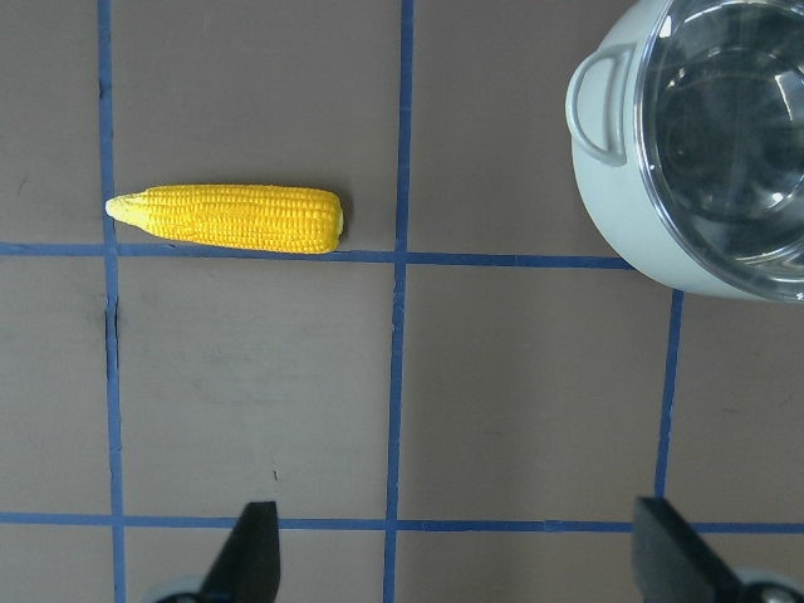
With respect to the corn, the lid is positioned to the right in the frame.
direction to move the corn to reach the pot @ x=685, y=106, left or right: right
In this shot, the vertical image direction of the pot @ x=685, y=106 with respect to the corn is up.
